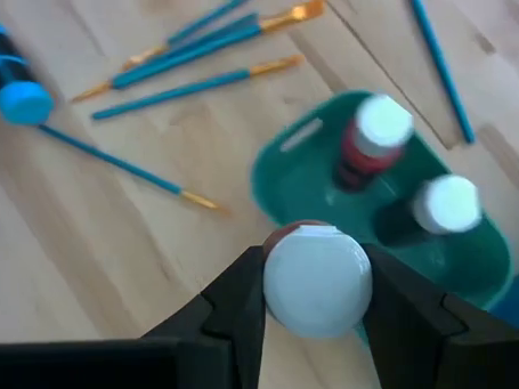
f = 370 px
Suppose a toy car drives from the teal tray at 464,260 straight to the photo's right side. Does it have to cross the middle of the photo?
no

To spot the white cap at 383,119 near the beginning of an edge-to-edge sweep of the photo, should the sweep begin at the left or right edge?
right

